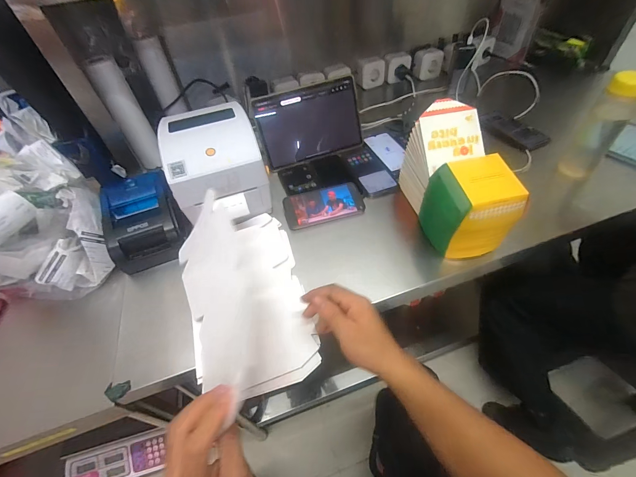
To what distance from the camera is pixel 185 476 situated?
0.25 metres

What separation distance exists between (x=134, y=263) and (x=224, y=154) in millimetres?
263

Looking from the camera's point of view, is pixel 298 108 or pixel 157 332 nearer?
pixel 157 332

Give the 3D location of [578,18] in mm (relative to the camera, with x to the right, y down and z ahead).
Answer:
(842, -710, 946)

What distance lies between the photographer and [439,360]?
1217 millimetres

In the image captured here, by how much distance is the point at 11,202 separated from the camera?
44.7 cm

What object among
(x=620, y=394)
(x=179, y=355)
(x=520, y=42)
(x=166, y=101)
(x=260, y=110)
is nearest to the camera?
(x=179, y=355)

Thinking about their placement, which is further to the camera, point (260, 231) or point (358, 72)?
point (358, 72)

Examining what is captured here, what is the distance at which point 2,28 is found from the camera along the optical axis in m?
0.47

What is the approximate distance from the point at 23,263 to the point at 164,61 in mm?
553

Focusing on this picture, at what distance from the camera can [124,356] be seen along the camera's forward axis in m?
0.46

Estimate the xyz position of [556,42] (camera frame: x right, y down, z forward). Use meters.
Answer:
(0.824, -0.677, 1.009)

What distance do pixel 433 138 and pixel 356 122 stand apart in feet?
0.89

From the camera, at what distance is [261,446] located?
40.17 inches

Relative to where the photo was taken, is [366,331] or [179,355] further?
[179,355]

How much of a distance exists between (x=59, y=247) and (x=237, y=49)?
84.8cm

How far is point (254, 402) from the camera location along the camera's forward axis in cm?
107.3

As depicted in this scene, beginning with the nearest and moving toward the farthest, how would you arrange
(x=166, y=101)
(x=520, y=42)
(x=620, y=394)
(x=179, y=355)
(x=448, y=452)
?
(x=448, y=452)
(x=179, y=355)
(x=166, y=101)
(x=520, y=42)
(x=620, y=394)

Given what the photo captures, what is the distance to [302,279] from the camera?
51.2 centimetres

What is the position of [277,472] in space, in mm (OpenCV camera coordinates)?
(-136, 791, 992)

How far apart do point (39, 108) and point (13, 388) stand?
0.54 m

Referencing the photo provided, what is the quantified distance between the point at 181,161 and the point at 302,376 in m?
0.41

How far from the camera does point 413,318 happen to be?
109.0 centimetres
